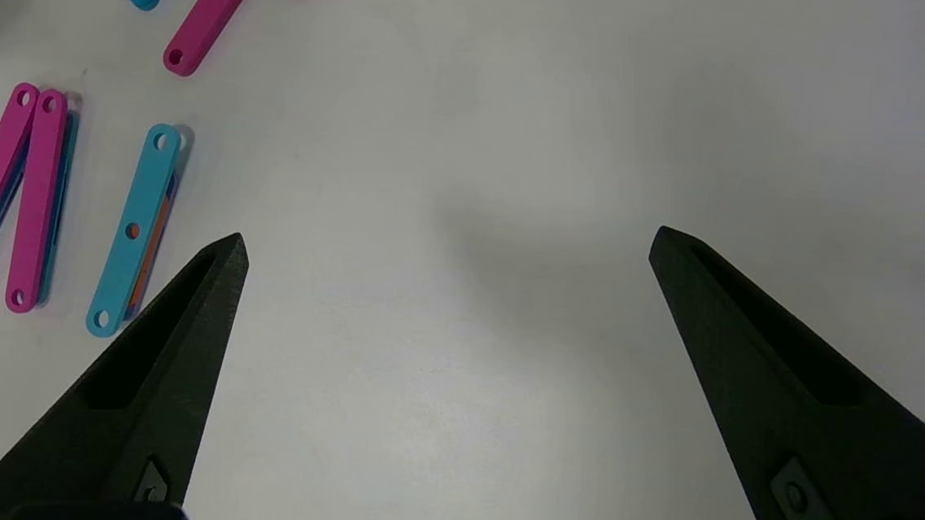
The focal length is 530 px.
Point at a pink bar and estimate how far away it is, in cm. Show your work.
Location: (51, 107)
Opposite edges: (19, 312), (54, 90)
Size in the image = √((54 − 19)² + (312 − 90)²) = 225 px
True size ≈ 12.8 cm
Distance = focal length × true size / size in the image = 530 × 12.8 / 225 = 30.2 cm
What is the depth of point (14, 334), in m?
0.313
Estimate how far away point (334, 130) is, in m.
0.269
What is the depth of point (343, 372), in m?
0.257
